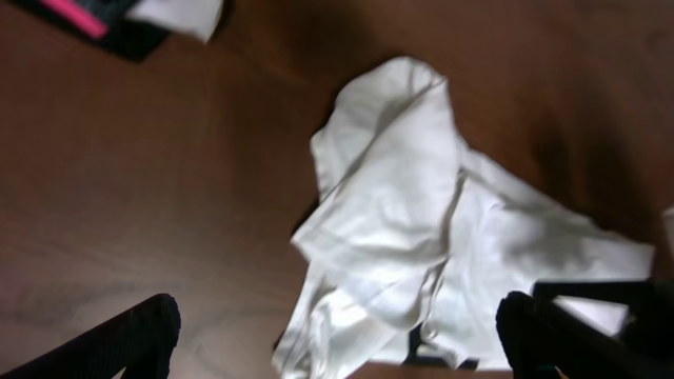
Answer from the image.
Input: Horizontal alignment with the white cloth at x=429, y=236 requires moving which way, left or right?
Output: right
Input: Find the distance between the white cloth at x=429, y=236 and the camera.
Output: 31.8 cm
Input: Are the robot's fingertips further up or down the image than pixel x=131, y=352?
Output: up
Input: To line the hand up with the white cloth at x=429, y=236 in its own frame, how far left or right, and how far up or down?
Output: 8.3 cm right; 10.6 cm down
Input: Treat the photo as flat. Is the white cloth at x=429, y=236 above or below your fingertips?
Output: above
